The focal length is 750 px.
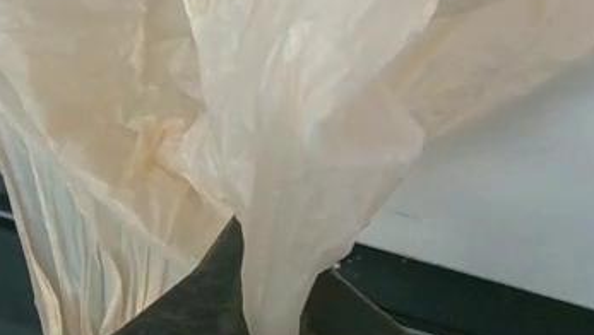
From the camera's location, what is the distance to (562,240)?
0.286 m

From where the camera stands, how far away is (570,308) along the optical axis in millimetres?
289

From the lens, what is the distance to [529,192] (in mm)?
285

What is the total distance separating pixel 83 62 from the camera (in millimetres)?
259

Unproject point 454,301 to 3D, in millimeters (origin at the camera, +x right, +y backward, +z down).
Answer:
(61, -294, 52)

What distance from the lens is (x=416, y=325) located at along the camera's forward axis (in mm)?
298

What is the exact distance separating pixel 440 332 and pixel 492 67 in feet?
0.348

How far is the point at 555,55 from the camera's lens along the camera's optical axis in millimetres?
272

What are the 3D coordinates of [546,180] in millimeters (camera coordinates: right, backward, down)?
(94, -283, 5)

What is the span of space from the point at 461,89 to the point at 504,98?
0.057ft

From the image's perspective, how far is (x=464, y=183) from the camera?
0.287 meters

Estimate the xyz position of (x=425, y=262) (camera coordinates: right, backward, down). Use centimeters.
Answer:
(5.0, -29.3, 3.7)

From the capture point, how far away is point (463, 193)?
0.287 m

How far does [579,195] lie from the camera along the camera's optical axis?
0.928 ft

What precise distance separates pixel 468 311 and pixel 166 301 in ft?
0.715
